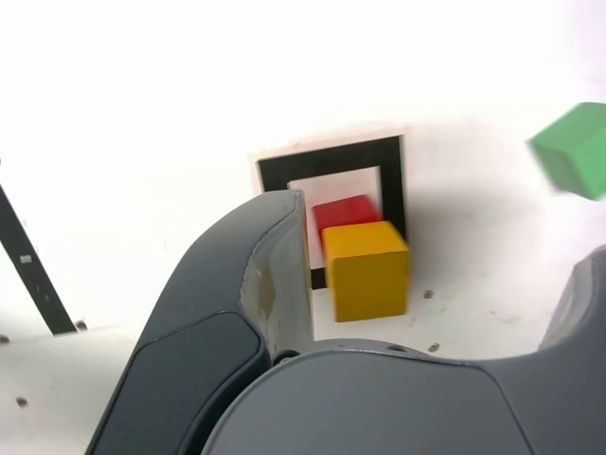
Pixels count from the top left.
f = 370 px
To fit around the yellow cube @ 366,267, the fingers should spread 44 millimetres.
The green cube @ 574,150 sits 214 millimetres from the camera.
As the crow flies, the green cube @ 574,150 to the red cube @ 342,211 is 141 millimetres.
